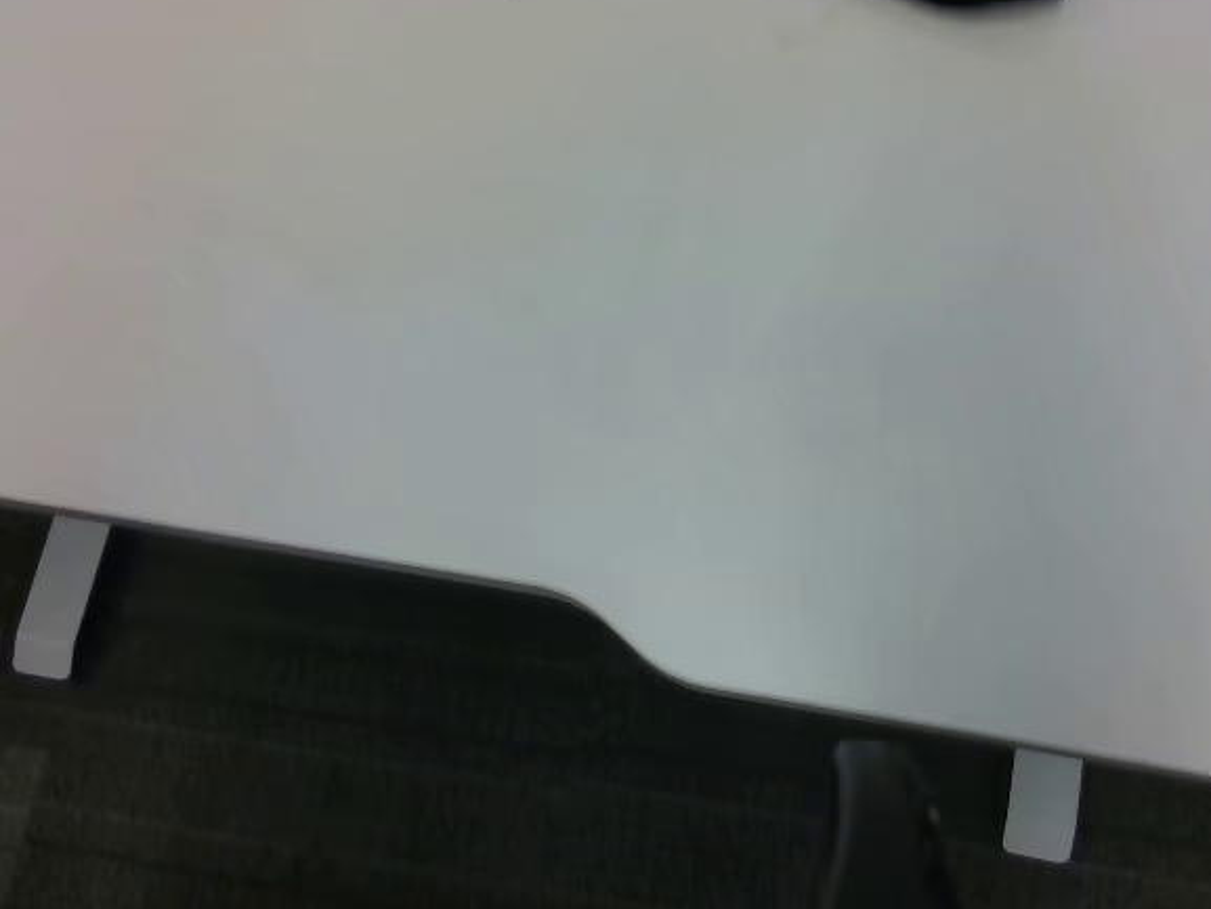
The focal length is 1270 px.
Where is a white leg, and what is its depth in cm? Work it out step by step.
Pixel: (1029, 823)
Endpoints: (1010, 802), (1075, 811)
Apparent size = sqrt((1075 - 1010)^2 + (811 - 802)^2) = 66 px
Actual size ≈ 6.6 cm
Depth = focal length * actual size / apparent size = 1270 * 6.6 / 66 = 127.0 cm
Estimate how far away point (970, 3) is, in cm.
50.5
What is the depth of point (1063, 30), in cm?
50.1
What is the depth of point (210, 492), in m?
0.479
